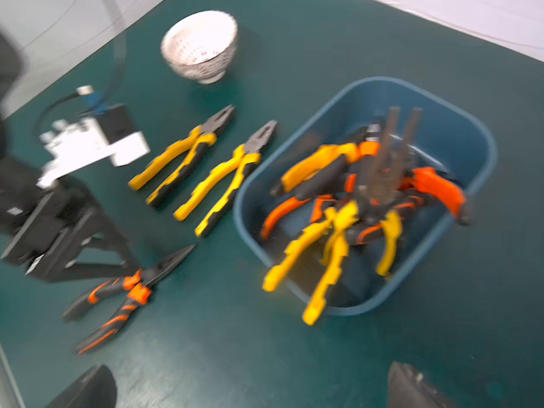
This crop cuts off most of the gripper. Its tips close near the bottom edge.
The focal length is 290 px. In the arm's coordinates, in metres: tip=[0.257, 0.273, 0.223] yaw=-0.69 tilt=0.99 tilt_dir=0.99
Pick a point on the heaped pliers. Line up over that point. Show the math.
Heaped pliers: pixel (137, 283)
Where the gripper would land: (278, 395)
Error right in the picture ~ -0.157 m
Error up in the picture ~ 0.104 m
Picture right, in the arm's axes = (cos(yaw), sin(yaw)) = (cos(-0.69), sin(-0.69)) = (0.771, -0.637)
Picture up, in the arm's axes = (-sin(yaw), cos(yaw)) = (0.637, 0.771)
Move = error right * picture right + error up * picture up = -0.157 * (0.771, -0.637) + 0.104 * (0.637, 0.771) = (-0.055, 0.180) m
Target = tip + move = (0.257, 0.273) + (-0.055, 0.180) = (0.202, 0.453) m
Length of the move = sqrt((-0.055)**2 + 0.180**2) = 0.188 m
Lined up already (within 0.02 m)? 0.188 >= 0.02, so no
